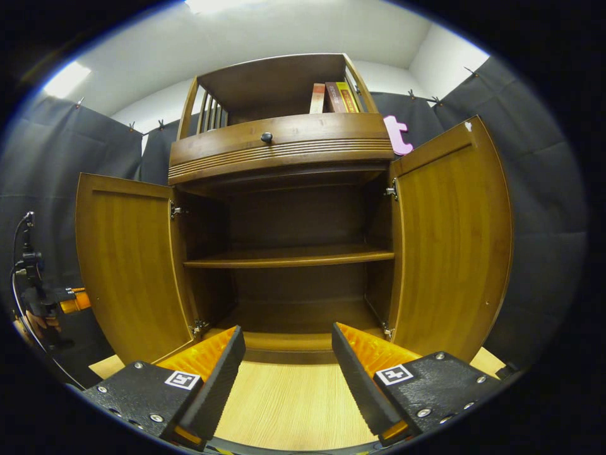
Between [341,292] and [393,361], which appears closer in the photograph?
[393,361]

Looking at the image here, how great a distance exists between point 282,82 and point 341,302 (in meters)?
1.156

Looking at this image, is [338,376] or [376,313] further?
[376,313]

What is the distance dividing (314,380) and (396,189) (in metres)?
0.607

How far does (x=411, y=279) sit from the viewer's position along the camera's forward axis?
37.1 cm

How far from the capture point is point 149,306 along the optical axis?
1.138 ft

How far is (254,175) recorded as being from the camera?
0.477 metres

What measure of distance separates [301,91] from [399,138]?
1.991 ft

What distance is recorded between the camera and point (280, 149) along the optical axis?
0.455 meters

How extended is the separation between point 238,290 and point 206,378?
88.9 centimetres

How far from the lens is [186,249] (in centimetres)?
53.6

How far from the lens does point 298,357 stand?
552mm

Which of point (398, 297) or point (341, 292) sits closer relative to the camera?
point (398, 297)

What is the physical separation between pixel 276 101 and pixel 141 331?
119.0cm

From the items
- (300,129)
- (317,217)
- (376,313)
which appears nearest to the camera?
(300,129)

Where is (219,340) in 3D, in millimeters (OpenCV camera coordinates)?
(-56, 91, 113)

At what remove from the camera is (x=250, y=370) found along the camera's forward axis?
1.553 feet

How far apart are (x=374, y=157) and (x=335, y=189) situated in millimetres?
411

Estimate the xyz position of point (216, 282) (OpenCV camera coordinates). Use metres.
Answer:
(-0.328, 0.238, 0.696)

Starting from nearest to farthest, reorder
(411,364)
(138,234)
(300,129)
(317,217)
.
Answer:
(411,364)
(138,234)
(300,129)
(317,217)

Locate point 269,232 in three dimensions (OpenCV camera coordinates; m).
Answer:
(-0.142, 0.026, 0.863)

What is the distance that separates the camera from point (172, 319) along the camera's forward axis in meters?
0.413

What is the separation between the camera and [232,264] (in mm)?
484
